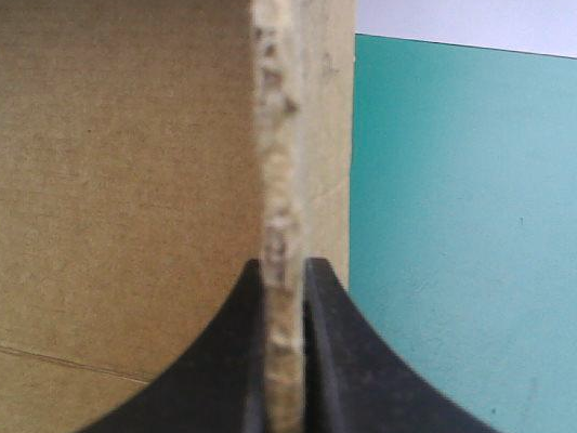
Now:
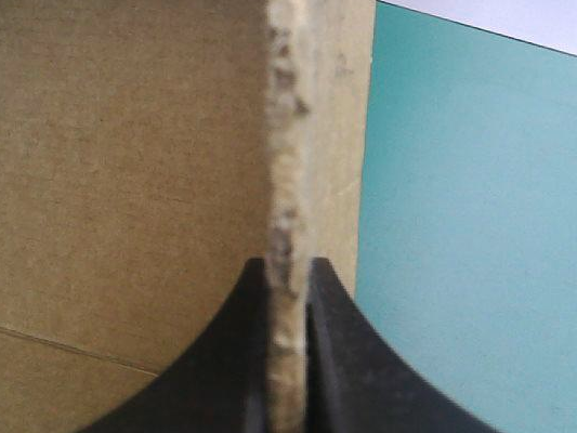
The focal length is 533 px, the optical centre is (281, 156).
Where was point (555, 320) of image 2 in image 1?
[484, 223]
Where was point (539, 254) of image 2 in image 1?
[469, 183]
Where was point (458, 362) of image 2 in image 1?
[418, 261]
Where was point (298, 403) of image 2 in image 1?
moved
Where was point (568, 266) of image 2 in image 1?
[490, 187]
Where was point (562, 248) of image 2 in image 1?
[485, 176]
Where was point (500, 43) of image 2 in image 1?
[430, 49]
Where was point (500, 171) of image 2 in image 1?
[438, 134]
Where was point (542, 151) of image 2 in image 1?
[466, 115]
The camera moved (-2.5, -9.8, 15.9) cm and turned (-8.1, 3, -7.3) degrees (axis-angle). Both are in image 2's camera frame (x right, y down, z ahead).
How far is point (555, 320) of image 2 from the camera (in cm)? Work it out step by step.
Same point in image 1: (484, 223)
Lens distortion: small
With the camera's turn undone = (484, 223) rotated by (8.1, -3, 7.3) degrees = (446, 170)
Shift in y = 170 - 320 = -150 px
Pixels from centre = 170 - 156 = 14 px
Depth = (focal length * move down - pixels from centre * move ahead) / shift = (533 * (-9.8) - 14 * 15.9) / (-150) = (-5223.4 - 222.6) / (-150) = -5446 / (-150) = 36.3 cm
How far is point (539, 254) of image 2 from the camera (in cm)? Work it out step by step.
Same point in image 1: (469, 183)
Lens distortion: small
With the camera's turn undone = (469, 183) rotated by (8.1, -3, 7.3) degrees = (438, 129)
Shift in y = 129 - 254 = -125 px
Pixels from centre = 129 - 156 = -27 px
Depth = (focal length * move down - pixels from centre * move ahead) / shift = (533 * (-9.8) - (-27) * 15.9) / (-125) = (-5223.4 - (-429.3)) / (-125) = -4794.1 / (-125) = 38.4 cm
